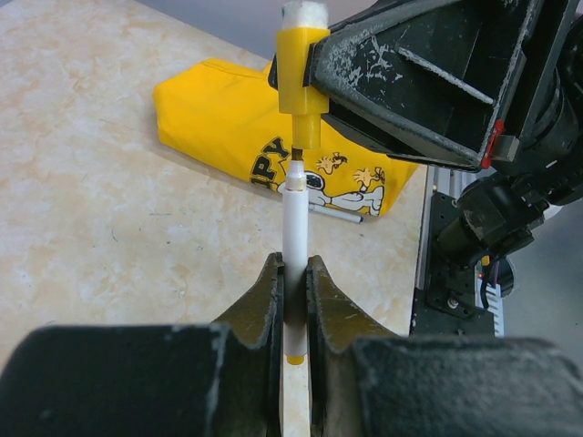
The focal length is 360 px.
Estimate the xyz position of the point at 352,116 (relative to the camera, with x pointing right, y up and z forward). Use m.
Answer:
(0.021, 0.037, 0.129)

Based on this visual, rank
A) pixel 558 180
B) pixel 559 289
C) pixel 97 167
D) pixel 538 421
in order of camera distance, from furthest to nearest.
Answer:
pixel 559 289
pixel 97 167
pixel 558 180
pixel 538 421

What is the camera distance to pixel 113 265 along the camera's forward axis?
0.37 m

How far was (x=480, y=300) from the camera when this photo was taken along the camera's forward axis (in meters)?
0.48

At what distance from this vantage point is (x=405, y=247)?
0.50 meters

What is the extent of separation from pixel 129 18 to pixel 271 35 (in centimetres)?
24.2

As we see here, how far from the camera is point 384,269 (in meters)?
0.47

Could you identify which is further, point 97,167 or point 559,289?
point 559,289

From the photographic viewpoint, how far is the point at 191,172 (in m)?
0.46

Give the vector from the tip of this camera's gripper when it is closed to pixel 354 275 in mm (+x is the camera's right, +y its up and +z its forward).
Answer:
(73, -52, 301)

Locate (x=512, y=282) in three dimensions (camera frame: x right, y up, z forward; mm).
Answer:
(312, -92, 510)

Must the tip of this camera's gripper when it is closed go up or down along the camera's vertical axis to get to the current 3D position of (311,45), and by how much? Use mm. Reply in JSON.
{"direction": "up", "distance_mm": 67}

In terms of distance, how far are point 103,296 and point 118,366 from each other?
0.38m

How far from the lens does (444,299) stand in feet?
1.50

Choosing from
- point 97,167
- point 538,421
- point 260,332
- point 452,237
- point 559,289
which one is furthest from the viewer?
point 559,289

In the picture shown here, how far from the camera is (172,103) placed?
45.3 centimetres

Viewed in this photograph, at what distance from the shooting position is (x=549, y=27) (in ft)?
0.46

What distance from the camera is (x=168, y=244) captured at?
403mm

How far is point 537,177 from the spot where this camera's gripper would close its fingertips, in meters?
0.21

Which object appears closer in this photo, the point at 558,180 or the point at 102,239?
the point at 558,180

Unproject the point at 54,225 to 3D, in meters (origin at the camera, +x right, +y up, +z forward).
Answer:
(-0.261, -0.007, 0.379)

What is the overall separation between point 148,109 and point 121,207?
0.17 m

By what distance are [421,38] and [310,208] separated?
1.193 ft

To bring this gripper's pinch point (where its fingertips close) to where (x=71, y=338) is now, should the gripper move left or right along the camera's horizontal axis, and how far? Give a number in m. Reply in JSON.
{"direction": "left", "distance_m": 0.023}

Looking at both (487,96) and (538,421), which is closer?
(538,421)

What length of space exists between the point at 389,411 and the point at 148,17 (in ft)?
2.39

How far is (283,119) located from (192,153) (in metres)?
0.13
